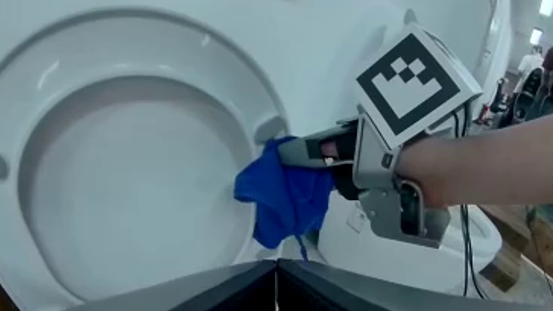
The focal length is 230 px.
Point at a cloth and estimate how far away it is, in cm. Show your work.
Pixel: (289, 197)
Endpoints: (248, 165), (318, 228)
Size in the image = √((318 − 248)² + (228 − 165)²) = 94 px
Physical size ≈ 11.0 cm
Distance = focal length × physical size ÷ size in the image = 230 × 11.0 ÷ 94 = 26.9 cm
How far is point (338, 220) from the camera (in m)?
0.834
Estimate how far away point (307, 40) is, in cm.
58.8
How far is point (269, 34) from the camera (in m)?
0.516
